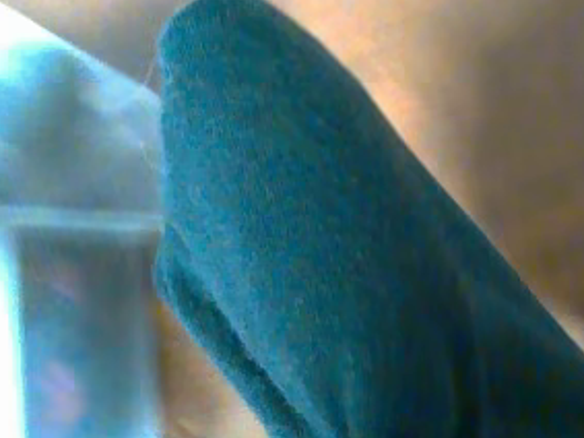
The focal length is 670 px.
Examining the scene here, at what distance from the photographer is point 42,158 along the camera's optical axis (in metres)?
0.259

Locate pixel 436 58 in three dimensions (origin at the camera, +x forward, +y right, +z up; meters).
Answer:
(0.273, 0.060, 0.066)

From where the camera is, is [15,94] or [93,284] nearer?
[15,94]

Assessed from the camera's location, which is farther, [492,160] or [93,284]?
[93,284]

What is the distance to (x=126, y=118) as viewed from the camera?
12.27 inches

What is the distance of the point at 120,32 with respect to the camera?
0.367m

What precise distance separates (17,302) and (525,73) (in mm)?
201

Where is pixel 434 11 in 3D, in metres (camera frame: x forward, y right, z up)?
(0.276, 0.059, 0.086)

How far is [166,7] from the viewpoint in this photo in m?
0.353

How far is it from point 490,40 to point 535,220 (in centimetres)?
7.5

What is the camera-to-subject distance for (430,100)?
27.3 centimetres

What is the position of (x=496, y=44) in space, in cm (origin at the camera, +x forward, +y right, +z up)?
(26.0, 8.1, 6.9)

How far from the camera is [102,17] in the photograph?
37.5 centimetres

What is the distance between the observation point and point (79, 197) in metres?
0.275

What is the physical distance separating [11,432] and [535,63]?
22.6cm

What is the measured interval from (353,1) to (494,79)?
2.98 inches

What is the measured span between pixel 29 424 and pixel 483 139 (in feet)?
0.632

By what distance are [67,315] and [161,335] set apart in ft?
0.233

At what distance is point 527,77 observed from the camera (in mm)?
252

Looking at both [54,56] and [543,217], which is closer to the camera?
[543,217]

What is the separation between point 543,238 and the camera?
0.242 m
